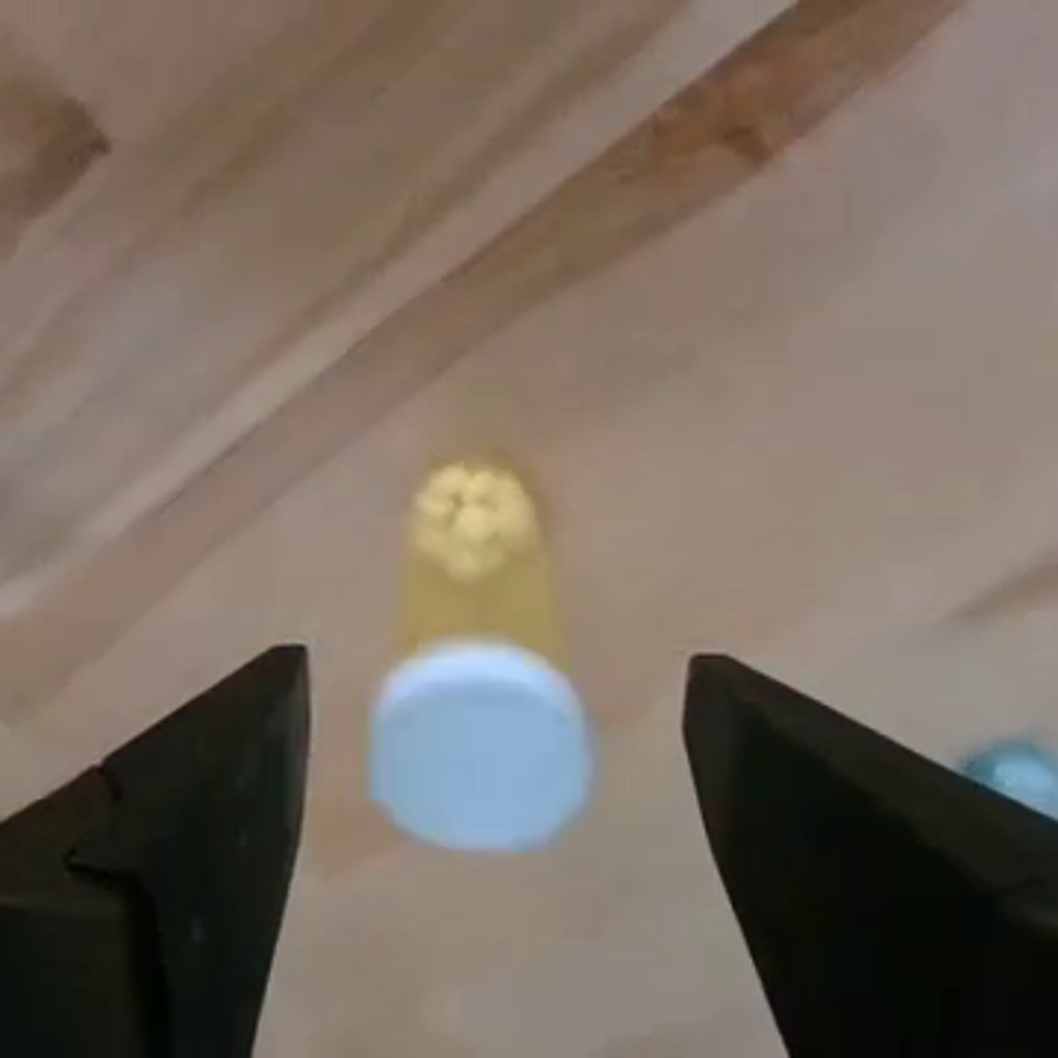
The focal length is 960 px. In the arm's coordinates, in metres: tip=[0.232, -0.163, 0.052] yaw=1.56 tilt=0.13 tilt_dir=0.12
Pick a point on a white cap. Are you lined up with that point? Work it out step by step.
White cap: at (480, 724)
Going straight down, the gripper lands at: (512, 704)
Error right in the image ≈ -0.004 m
Error up in the image ≈ 0.002 m
Image right, in the arm's axes = (cos(yaw), sin(yaw)) = (cos(1.56), sin(1.56)) = (0.011, 1.000)
Image up, in the arm's axes = (-sin(yaw), cos(yaw)) = (-1.000, 0.011)
Move = error right × image right + error up × image up = -0.004 × (0.011, 1.000) + 0.002 × (-1.000, 0.011) = (-0.002, -0.004) m
New position = tip + move = (0.232, -0.163) + (-0.002, -0.004) = (0.230, -0.167) m
Distance to move = √((-0.002)² + (-0.004)²) = 0.004 m
Lined up (within 0.02 m)? 0.004 < 0.02, so yes
